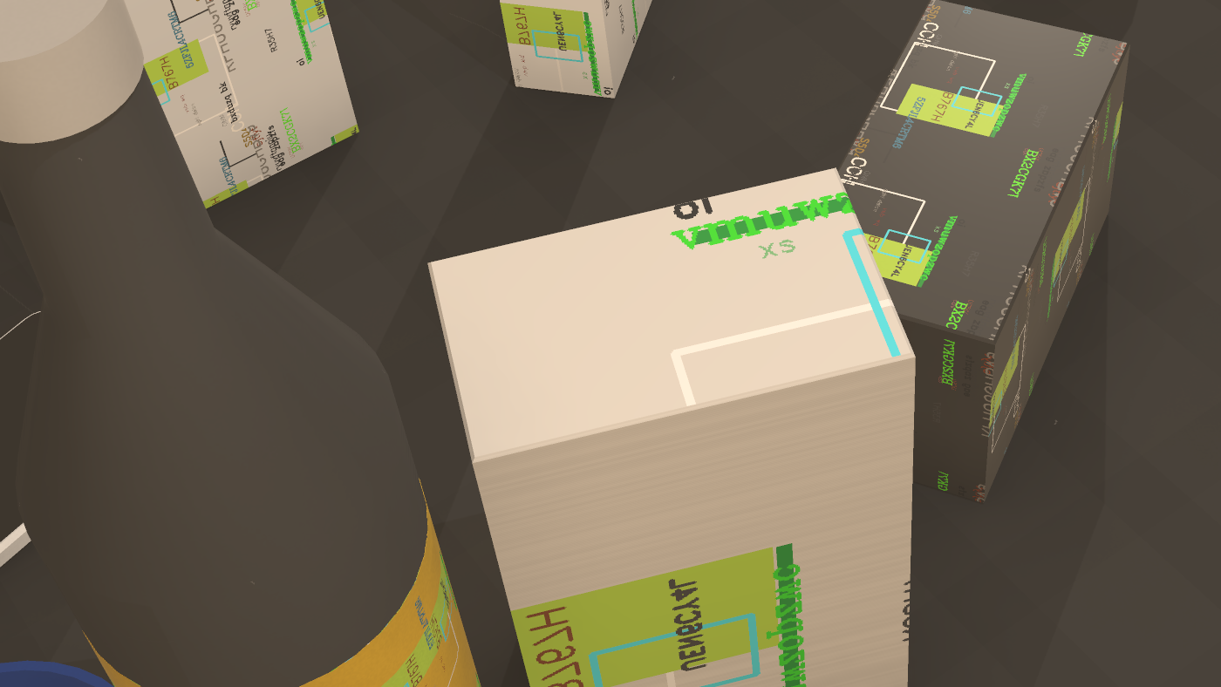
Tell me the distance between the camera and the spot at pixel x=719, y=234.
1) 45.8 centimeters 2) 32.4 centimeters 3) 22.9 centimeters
1

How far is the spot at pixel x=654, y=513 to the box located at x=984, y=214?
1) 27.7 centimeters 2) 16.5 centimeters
2

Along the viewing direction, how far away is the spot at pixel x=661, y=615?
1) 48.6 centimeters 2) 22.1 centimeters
1

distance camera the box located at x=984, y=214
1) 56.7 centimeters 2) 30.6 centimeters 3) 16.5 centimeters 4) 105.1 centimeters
1

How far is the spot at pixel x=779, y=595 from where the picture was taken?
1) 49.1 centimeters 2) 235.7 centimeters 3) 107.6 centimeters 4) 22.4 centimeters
1

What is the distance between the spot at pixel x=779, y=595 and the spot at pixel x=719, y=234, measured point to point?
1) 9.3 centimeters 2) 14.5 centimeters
1

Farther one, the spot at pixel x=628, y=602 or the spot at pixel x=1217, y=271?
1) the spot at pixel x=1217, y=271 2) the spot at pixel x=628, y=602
1

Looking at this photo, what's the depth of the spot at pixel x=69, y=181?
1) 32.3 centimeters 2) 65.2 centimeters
1

